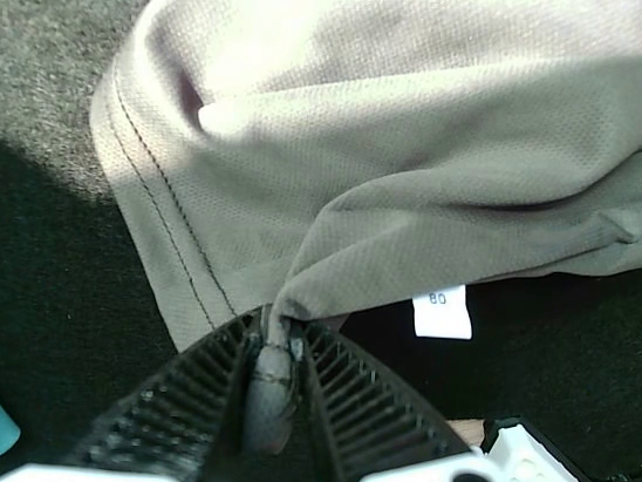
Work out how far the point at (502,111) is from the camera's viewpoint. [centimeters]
About 14.2 cm from the camera.
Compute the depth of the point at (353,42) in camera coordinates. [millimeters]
Approximately 143 mm.
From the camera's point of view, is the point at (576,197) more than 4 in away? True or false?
true
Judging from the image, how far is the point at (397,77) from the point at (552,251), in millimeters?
It comes to 68 mm.
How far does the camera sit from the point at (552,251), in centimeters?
Approximately 15.7 cm.
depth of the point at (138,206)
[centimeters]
Approximately 16.8 cm.
